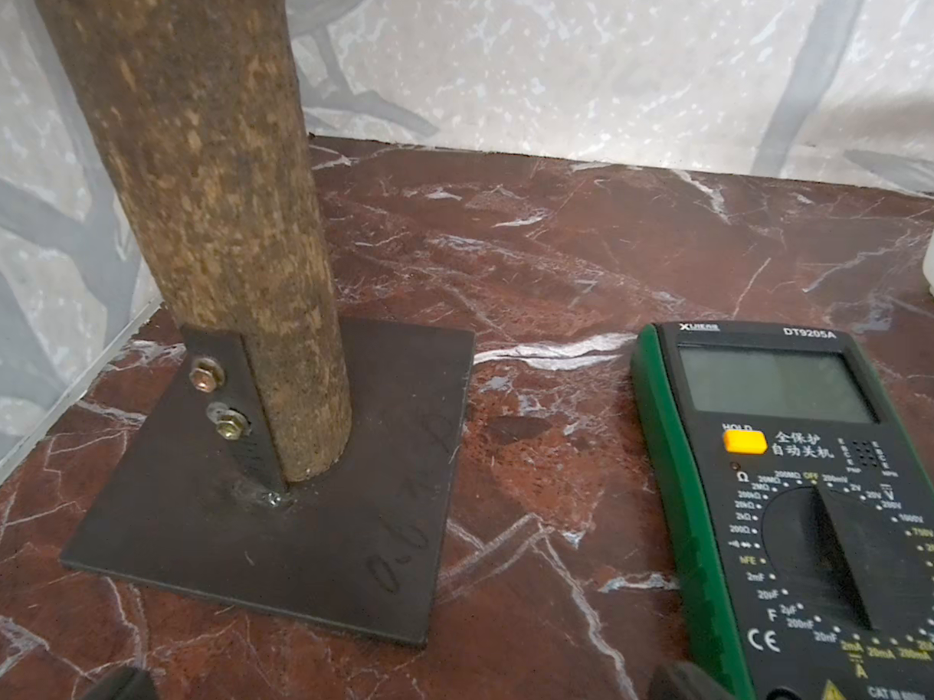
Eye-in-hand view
measured fingertip distance to the green multimeter:
13.6 centimeters
the dark base plate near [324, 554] lateral side relative to the gripper:
left
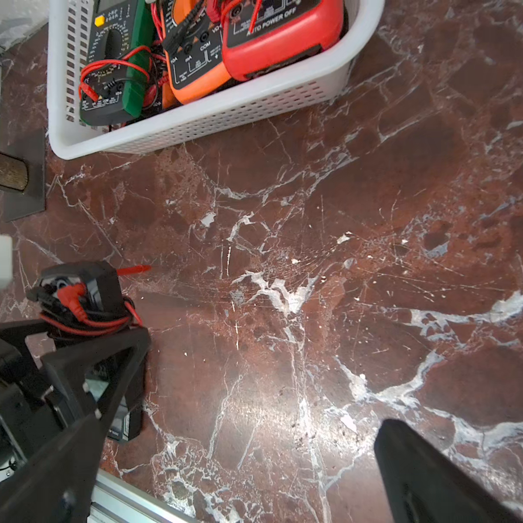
measured fingertip distance to the white perforated plastic basket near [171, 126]:
23.4 centimeters
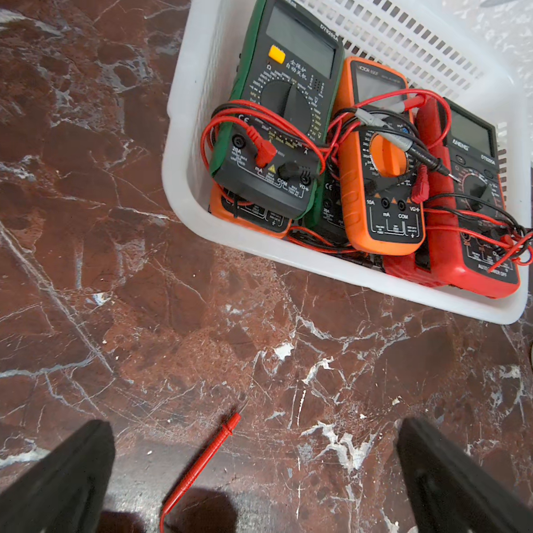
measured fingertip distance to the dial near [282, 97]:
21.4 centimeters
